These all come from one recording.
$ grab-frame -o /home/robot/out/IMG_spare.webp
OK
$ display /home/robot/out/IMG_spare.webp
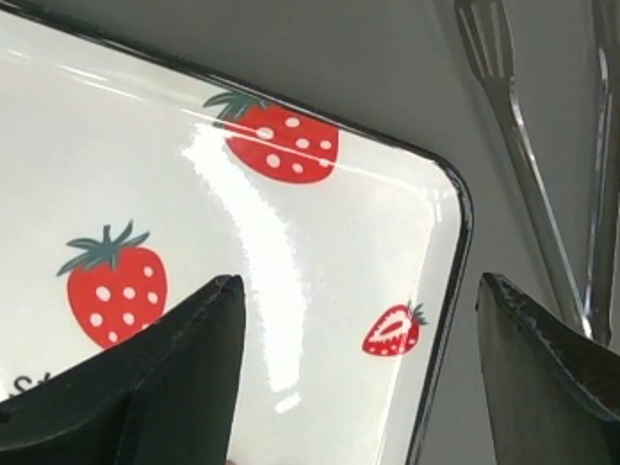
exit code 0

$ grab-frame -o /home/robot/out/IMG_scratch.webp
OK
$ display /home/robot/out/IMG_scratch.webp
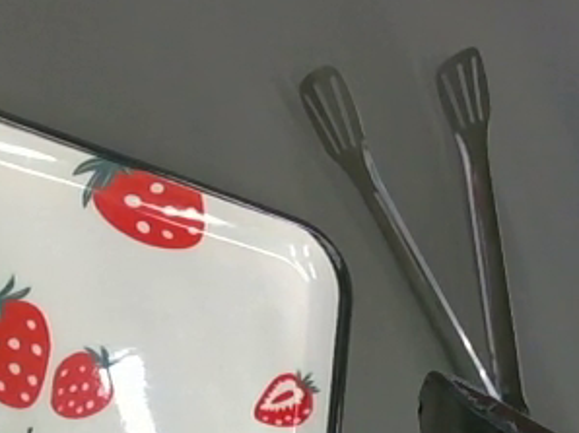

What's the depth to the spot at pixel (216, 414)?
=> 40.8 centimeters.
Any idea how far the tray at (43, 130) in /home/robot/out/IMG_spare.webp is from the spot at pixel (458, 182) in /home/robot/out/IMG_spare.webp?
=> 23.1 centimeters.
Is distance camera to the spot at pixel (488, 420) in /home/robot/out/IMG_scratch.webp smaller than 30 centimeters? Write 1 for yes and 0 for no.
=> 1
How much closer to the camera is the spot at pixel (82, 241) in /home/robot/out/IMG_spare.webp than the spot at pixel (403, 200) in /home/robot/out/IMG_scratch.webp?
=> 21.0 centimeters.
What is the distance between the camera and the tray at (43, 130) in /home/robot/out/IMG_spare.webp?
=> 31.3 centimeters.
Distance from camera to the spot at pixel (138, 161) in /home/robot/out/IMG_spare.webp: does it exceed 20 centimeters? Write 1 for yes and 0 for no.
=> 1
